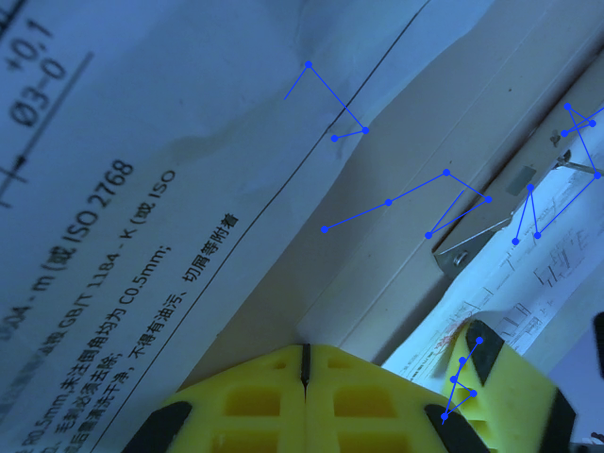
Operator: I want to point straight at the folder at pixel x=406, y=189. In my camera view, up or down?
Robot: up
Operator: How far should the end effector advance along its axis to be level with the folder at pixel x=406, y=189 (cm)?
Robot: about 1.2 cm
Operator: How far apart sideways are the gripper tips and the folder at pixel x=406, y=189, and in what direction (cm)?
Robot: right: 2.3 cm
